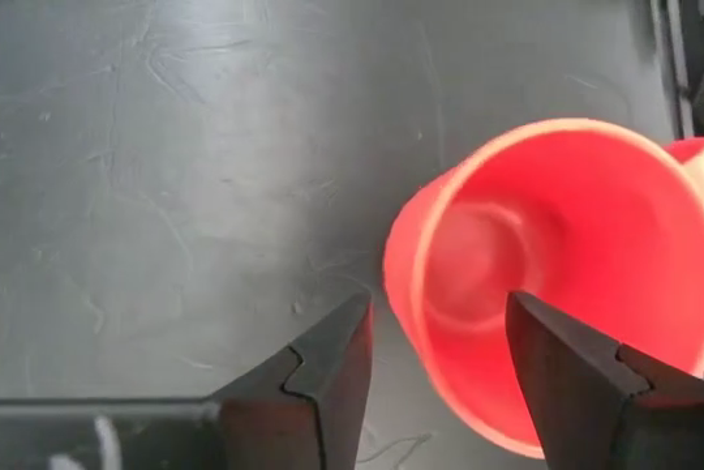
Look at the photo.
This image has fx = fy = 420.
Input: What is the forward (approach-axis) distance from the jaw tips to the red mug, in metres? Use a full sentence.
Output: Only counting the approach direction, the red mug is forward of the fingertip plane by 0.068 metres.
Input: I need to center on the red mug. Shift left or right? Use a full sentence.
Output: The lateral correction needed for the red mug is to the right.
